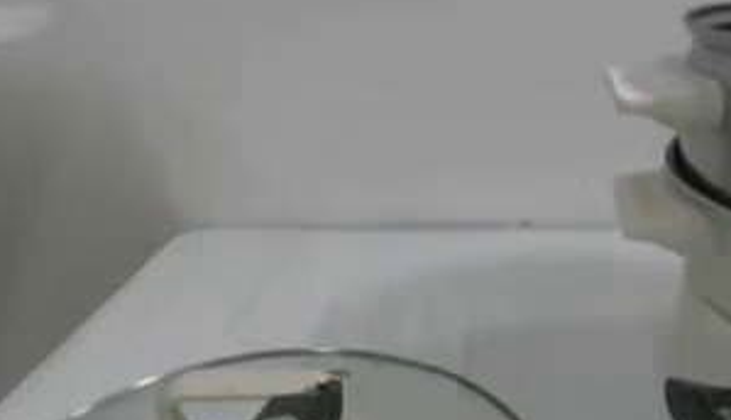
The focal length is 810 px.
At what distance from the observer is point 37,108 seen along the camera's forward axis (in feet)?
2.547

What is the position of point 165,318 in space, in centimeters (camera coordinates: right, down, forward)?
(-14.5, 8.0, 61.2)

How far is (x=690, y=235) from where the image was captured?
1.160 feet

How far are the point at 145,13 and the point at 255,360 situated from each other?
350mm

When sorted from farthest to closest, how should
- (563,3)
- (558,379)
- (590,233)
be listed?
(590,233) > (563,3) > (558,379)

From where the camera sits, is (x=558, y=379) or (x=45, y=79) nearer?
(x=558, y=379)

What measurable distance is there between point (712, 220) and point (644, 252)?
0.335m

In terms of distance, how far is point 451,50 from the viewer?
69.1 centimetres

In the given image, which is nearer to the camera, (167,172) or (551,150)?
(551,150)

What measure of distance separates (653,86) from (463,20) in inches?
13.89

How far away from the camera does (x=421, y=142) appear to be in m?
0.726

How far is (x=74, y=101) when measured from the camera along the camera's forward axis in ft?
2.521

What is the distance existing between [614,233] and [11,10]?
52.7 centimetres

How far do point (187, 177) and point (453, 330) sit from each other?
332mm

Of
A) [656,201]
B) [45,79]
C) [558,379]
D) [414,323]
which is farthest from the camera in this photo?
[45,79]

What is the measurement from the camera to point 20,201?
0.813 metres

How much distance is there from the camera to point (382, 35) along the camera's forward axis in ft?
2.288

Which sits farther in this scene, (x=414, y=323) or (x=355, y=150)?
(x=355, y=150)

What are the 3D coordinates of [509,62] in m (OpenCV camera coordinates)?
(0.126, -0.128, 0.685)

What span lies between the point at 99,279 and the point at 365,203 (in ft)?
0.928

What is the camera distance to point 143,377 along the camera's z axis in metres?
0.534

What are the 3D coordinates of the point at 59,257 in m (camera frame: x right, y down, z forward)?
(-0.296, 0.047, 0.829)

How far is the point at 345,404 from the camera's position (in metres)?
0.478
